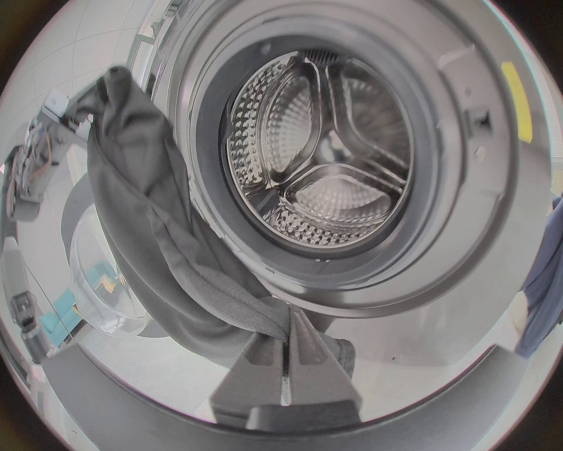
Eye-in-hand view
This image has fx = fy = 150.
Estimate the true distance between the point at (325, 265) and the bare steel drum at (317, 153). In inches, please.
Roughly 11.8 inches
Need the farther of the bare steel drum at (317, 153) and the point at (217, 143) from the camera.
The bare steel drum at (317, 153)
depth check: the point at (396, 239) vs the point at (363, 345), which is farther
The point at (363, 345)
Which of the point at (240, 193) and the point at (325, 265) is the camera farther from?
The point at (240, 193)
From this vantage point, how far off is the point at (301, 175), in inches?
Roughly 17.9 inches
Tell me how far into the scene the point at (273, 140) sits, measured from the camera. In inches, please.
Roughly 17.6 inches
